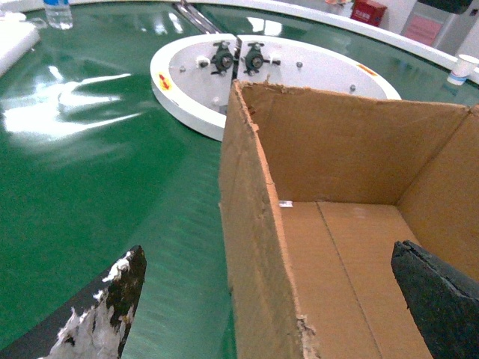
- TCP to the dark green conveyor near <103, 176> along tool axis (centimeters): 34.1
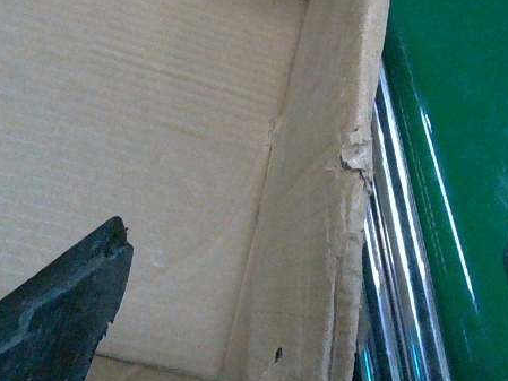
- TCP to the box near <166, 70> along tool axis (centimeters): 24.0
